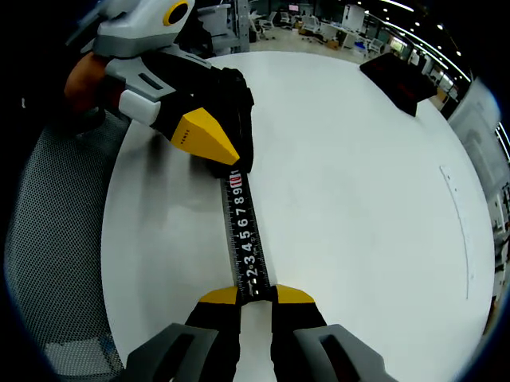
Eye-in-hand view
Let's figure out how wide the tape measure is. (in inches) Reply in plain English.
roughly 0.9 inches
